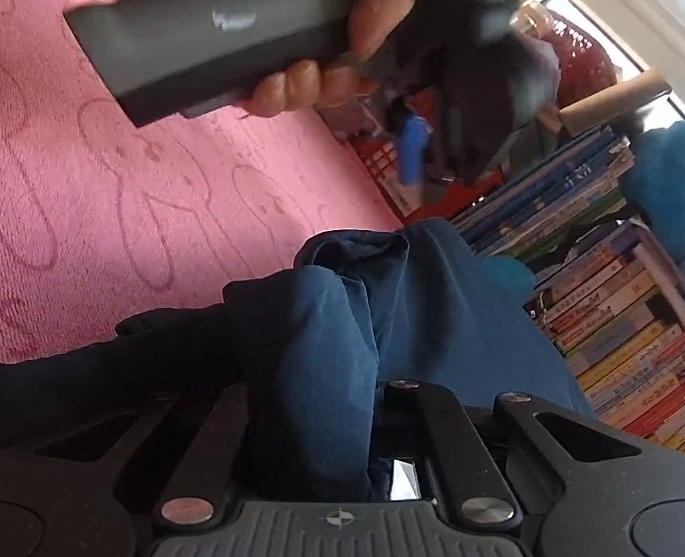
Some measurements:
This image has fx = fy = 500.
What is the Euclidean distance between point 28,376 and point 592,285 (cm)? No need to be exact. 61 centimeters.
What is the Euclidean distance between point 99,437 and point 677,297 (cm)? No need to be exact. 63 centimeters.
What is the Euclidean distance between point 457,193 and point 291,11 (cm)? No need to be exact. 50 centimeters.
